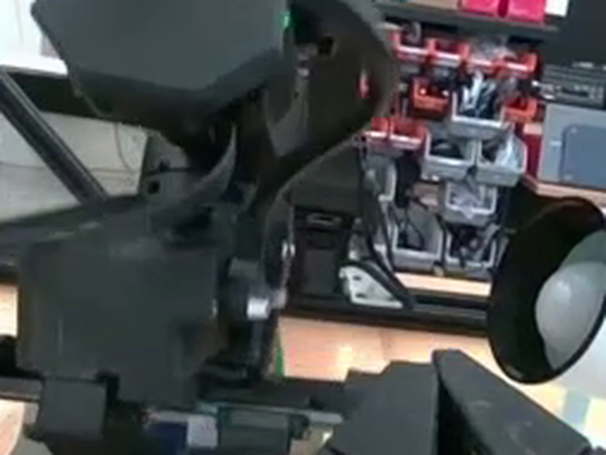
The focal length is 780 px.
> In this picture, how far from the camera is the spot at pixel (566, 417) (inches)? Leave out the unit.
20.4
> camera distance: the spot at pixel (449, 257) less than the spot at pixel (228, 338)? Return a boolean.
False
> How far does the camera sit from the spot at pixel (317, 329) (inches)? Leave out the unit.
27.2
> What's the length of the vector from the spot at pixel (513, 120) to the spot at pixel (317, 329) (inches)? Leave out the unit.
67.0
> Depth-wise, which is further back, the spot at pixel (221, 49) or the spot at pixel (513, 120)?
spot at pixel (513, 120)
